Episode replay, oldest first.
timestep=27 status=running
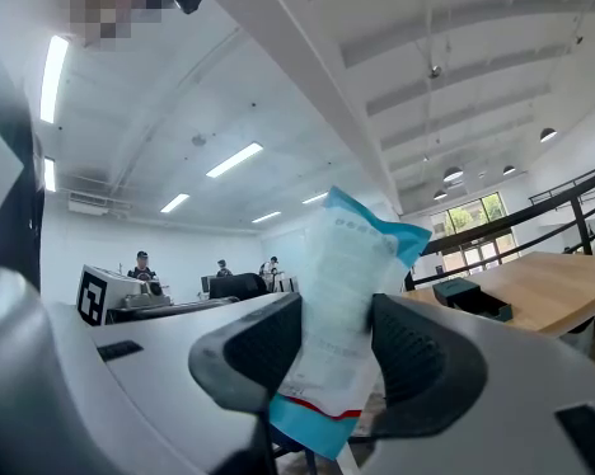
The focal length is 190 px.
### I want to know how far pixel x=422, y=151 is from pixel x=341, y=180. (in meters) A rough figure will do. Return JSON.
{"estimate_m": 2.9}

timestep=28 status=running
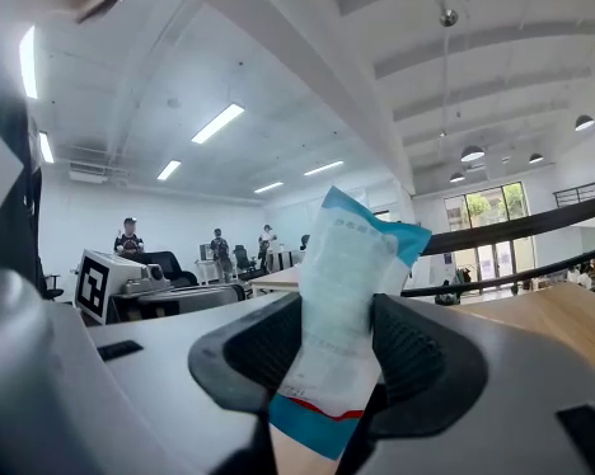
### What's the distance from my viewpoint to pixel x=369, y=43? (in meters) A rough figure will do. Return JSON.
{"estimate_m": 1.8}

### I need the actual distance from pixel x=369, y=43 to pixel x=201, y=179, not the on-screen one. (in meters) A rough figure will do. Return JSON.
{"estimate_m": 6.1}

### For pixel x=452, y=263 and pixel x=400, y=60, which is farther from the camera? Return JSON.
{"estimate": "pixel x=452, y=263"}

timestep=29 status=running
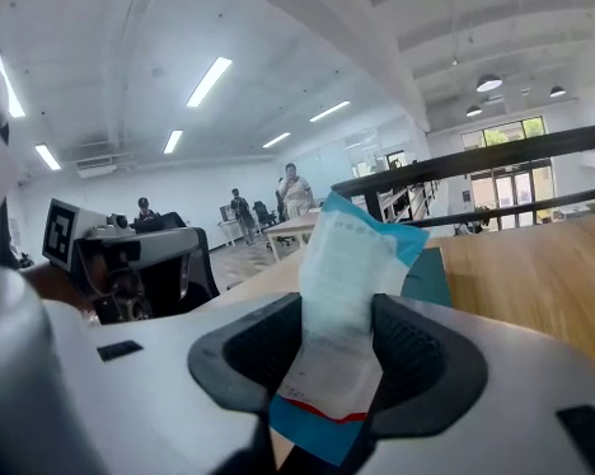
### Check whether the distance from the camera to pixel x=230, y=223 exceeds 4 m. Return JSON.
{"estimate": true}

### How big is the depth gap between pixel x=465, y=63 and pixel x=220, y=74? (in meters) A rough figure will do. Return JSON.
{"estimate_m": 0.5}

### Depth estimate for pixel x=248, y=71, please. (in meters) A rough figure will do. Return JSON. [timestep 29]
{"estimate_m": 3.1}

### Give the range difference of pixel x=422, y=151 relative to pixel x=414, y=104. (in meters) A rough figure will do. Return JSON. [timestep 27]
{"estimate_m": 1.8}

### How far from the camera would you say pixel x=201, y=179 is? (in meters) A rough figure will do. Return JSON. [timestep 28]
{"estimate_m": 6.1}

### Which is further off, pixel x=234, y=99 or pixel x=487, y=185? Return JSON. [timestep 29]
{"estimate": "pixel x=487, y=185"}

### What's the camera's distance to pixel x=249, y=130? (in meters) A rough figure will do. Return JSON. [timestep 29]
{"estimate_m": 6.0}

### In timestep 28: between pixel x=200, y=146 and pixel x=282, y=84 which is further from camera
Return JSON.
{"estimate": "pixel x=200, y=146"}

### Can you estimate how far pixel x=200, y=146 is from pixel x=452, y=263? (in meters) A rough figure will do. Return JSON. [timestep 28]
{"estimate_m": 9.9}

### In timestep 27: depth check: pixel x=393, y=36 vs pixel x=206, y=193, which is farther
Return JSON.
{"estimate": "pixel x=206, y=193"}

